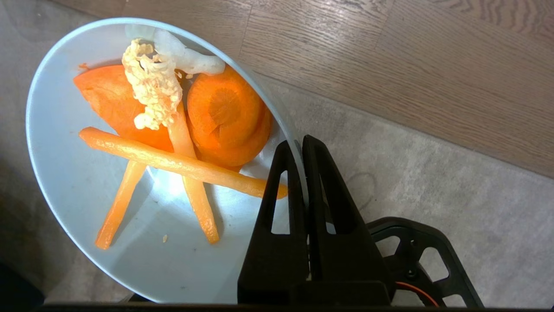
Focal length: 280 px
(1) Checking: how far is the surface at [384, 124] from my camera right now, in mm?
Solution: 720 mm
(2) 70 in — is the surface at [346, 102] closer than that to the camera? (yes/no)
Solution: yes
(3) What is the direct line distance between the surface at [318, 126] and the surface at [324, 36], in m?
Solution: 0.22 m
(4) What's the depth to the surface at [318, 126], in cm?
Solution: 74 cm
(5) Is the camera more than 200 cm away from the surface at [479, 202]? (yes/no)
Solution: no
